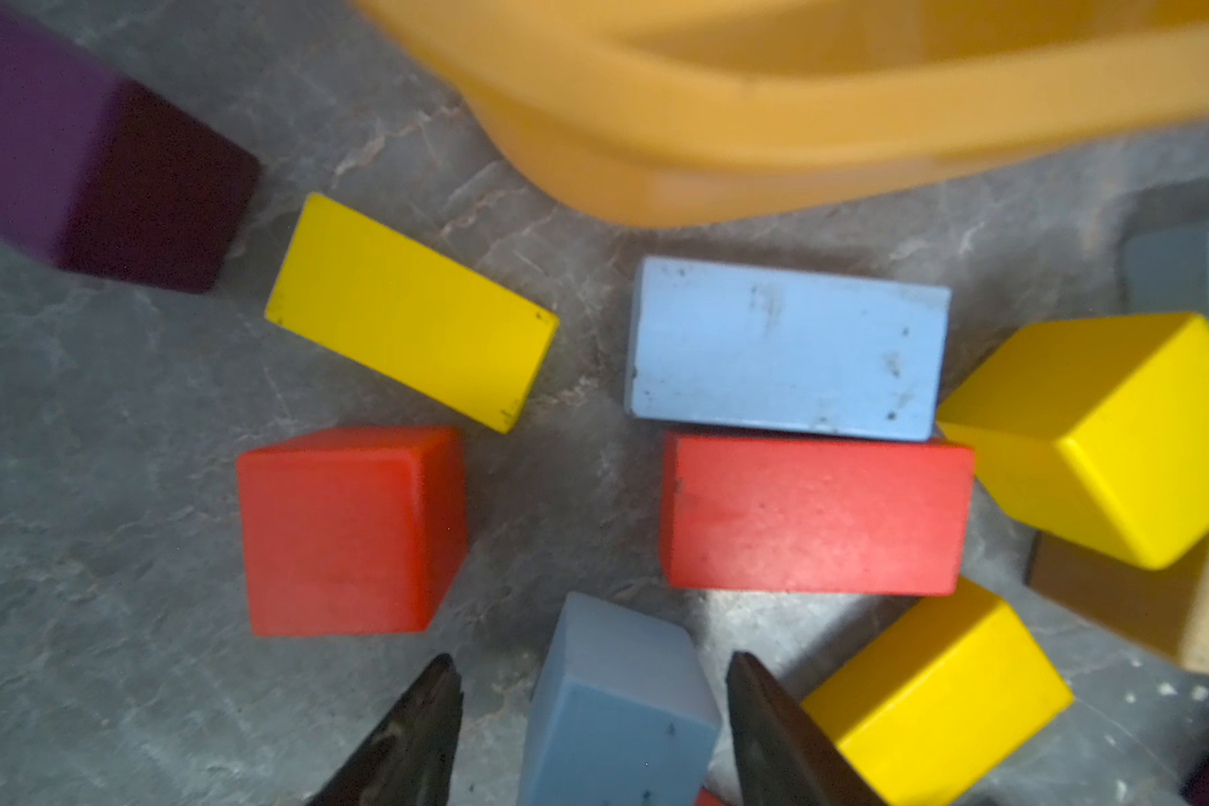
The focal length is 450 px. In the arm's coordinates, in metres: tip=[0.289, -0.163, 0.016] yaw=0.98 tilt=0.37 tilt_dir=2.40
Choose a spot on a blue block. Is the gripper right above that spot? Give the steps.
Blue block: pixel (625, 720)
Spot straight below the gripper: (593, 662)
Offset right in the image ≈ 0.005 m
Offset up in the image ≈ 0.002 m
Image right, in the arm's axes = (cos(yaw), sin(yaw)) = (cos(0.98), sin(0.98)) = (0.557, 0.830)
Image up, in the arm's axes = (-sin(yaw), cos(yaw)) = (-0.830, 0.557)
Move = offset right * image right + offset up * image up = 0.005 * (0.557, 0.830) + 0.002 * (-0.830, 0.557) = (0.001, 0.005) m
Target = tip + move = (0.289, -0.163) + (0.001, 0.005) = (0.290, -0.158) m
Length of the move = sqrt(0.001^2 + 0.005^2) = 0.005 m
Lined up (within 0.02 m)? 0.005 < 0.02, so yes
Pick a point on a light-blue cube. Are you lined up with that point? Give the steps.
Light-blue cube: pixel (760, 348)
Spot straight below the gripper: (593, 662)
Offset right in the image ≈ 0.031 m
Offset up in the image ≈ 0.061 m
Image right, in the arm's axes = (cos(yaw), sin(yaw)) = (cos(0.98), sin(0.98)) = (0.557, 0.830)
Image up, in the arm's axes = (-sin(yaw), cos(yaw)) = (-0.830, 0.557)
Move = offset right * image right + offset up * image up = 0.031 * (0.557, 0.830) + 0.061 * (-0.830, 0.557) = (-0.033, 0.060) m
Target = tip + move = (0.289, -0.163) + (-0.033, 0.060) = (0.256, -0.103) m
Length of the move = sqrt((-0.033)^2 + 0.060^2) = 0.068 m
Lined up (within 0.02 m)? 0.068 >= 0.02, so no
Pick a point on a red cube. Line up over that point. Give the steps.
Red cube: pixel (782, 513)
Spot straight below the gripper: (593, 662)
Offset right in the image ≈ 0.038 m
Offset up in the image ≈ 0.030 m
Image right, in the arm's axes = (cos(yaw), sin(yaw)) = (cos(0.98), sin(0.98)) = (0.557, 0.830)
Image up, in the arm's axes = (-sin(yaw), cos(yaw)) = (-0.830, 0.557)
Move = offset right * image right + offset up * image up = 0.038 * (0.557, 0.830) + 0.030 * (-0.830, 0.557) = (-0.004, 0.048) m
Target = tip + move = (0.289, -0.163) + (-0.004, 0.048) = (0.285, -0.115) m
Length of the move = sqrt((-0.004)^2 + 0.048^2) = 0.048 m
Already lined up (within 0.02 m)? 0.048 >= 0.02, so no
